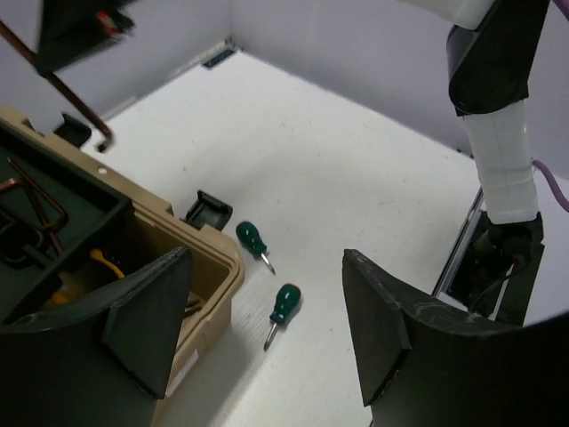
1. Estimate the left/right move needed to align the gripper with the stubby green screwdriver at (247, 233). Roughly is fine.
Left by 4 cm
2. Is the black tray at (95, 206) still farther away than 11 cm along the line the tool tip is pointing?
Yes
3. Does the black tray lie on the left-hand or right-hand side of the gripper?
Left
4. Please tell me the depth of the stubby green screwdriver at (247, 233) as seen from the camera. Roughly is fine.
55 cm
